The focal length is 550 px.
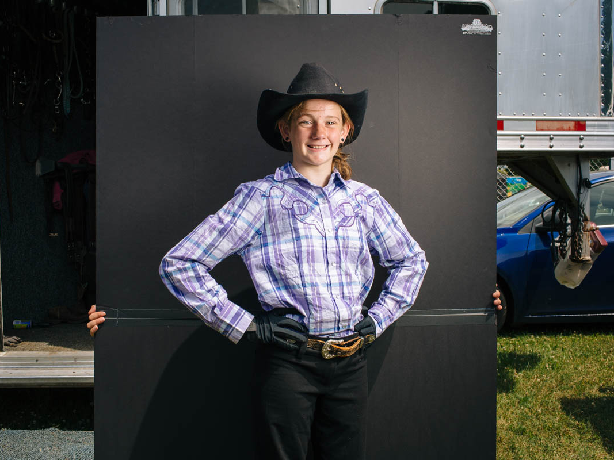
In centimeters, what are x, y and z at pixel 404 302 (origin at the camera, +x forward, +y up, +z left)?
(207, -27, -37)

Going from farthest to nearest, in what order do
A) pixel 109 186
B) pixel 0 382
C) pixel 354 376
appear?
pixel 0 382, pixel 109 186, pixel 354 376

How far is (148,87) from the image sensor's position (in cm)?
245

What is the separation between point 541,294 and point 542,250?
1.41 ft

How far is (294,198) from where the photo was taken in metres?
1.97

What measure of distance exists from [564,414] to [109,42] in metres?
3.60

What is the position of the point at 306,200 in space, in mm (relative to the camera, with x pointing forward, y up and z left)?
(1961, 106, 2)

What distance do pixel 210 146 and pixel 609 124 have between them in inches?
105

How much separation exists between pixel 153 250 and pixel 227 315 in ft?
2.38

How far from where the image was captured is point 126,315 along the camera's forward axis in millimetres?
2481

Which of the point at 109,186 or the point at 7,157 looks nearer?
the point at 109,186

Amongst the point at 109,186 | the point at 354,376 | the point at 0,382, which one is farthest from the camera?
the point at 0,382

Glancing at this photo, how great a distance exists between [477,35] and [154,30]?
1.45 metres

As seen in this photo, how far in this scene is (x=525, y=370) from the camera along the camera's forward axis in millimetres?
4532

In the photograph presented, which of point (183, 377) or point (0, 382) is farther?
point (0, 382)

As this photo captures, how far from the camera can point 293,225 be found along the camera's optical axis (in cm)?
191

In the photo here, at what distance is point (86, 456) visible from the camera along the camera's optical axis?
321 cm

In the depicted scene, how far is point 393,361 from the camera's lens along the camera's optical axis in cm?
252

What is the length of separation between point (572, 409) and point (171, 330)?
2898mm

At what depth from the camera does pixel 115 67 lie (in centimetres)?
245

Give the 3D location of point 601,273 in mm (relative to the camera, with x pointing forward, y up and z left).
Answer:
(5342, -426, -2846)

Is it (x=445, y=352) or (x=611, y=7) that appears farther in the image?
(x=611, y=7)

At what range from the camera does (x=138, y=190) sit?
96.5 inches
